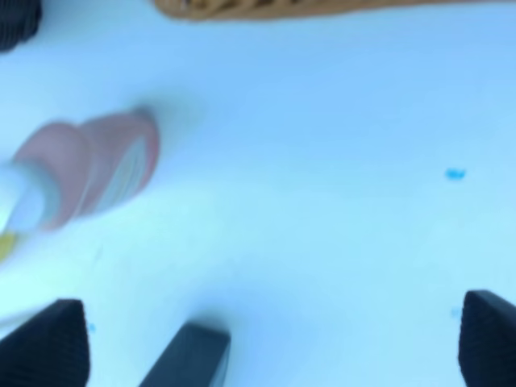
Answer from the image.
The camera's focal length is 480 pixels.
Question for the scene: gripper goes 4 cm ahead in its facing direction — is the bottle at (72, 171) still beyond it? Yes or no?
Yes

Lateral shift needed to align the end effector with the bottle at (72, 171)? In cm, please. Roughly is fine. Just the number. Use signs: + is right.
-8

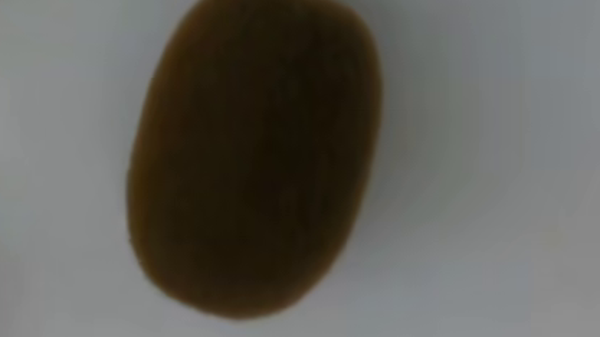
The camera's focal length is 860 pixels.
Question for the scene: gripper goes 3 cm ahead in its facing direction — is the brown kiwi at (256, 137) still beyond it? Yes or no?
Yes

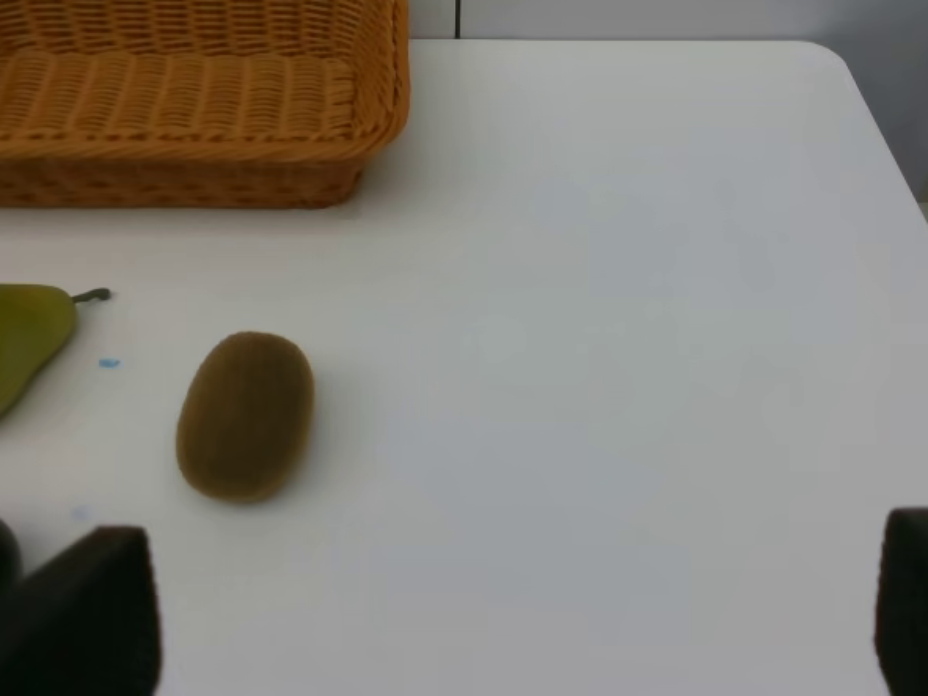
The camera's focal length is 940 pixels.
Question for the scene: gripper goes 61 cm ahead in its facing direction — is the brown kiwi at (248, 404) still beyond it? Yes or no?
No

